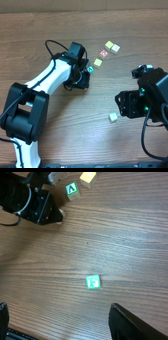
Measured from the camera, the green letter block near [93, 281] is 34.9 centimeters away.
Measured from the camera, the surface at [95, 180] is 39.1 centimeters away.
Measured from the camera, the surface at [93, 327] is 37.0 centimeters away.
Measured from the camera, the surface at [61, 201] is 41.1 centimeters away.
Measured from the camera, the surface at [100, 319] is 36.9 centimeters away.
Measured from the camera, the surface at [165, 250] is 35.9 centimeters away.
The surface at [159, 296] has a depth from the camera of 35.4 centimeters.
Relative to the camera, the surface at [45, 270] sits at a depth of 40.2 centimeters.
